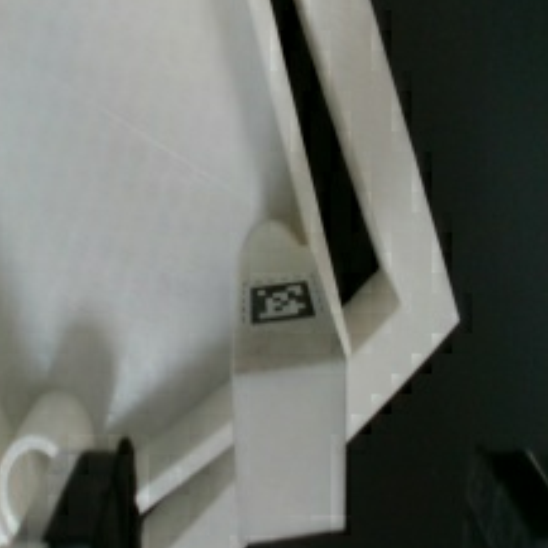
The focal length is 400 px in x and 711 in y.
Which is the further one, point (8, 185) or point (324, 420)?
point (8, 185)

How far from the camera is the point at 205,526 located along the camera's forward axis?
18.5 centimetres

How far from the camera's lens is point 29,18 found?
0.538 ft

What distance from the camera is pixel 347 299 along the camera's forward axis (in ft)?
0.65

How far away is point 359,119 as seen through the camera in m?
0.16

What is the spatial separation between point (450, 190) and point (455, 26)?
0.04m

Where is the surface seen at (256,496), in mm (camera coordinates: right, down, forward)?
(-5, 34, 110)

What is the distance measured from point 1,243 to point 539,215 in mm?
257

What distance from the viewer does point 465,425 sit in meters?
0.22

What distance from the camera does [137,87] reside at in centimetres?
17.2

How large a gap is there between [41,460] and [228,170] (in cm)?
12.3

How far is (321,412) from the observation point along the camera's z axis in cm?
10.7

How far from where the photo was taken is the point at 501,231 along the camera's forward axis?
200mm

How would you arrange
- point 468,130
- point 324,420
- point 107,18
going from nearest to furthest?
point 324,420
point 107,18
point 468,130

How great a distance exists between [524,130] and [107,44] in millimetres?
192

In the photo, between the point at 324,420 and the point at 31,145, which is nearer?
the point at 324,420

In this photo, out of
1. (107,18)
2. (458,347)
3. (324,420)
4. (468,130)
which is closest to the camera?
(324,420)

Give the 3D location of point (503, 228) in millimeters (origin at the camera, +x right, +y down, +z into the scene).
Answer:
(115, -13, 200)

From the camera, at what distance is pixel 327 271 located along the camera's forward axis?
16.7 cm

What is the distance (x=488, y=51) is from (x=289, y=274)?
0.12m

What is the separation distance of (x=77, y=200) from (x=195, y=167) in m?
0.05

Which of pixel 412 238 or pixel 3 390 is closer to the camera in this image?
pixel 412 238

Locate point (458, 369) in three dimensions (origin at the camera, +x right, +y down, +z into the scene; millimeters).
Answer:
(98, 29, 212)
